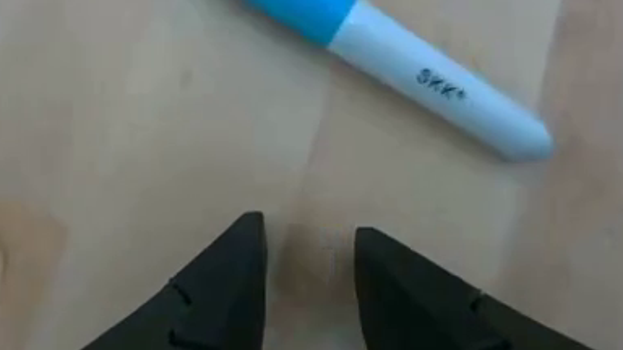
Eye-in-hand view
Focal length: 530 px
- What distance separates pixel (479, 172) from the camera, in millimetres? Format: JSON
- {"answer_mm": 116}
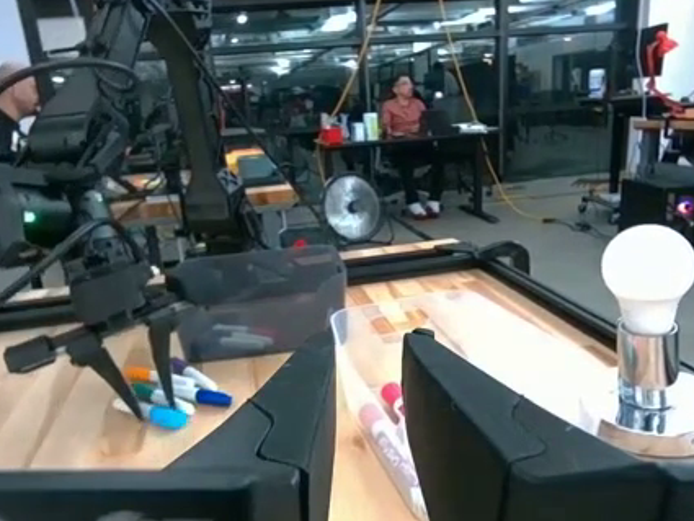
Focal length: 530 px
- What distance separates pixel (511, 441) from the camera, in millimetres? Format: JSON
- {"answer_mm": 64}
